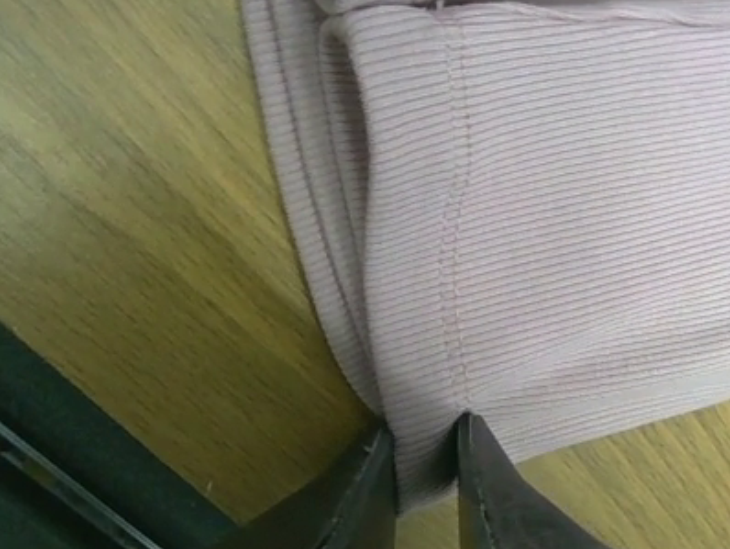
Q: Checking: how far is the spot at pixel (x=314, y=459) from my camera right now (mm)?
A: around 149 millimetres
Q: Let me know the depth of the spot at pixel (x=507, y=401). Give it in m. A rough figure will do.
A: around 0.15 metres
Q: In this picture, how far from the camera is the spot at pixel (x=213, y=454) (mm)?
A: around 144 millimetres
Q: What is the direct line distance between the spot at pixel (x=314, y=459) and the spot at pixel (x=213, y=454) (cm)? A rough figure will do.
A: around 2 centimetres
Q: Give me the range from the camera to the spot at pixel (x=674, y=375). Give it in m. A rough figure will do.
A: around 0.15 metres
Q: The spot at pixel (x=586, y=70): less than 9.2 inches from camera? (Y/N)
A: Y
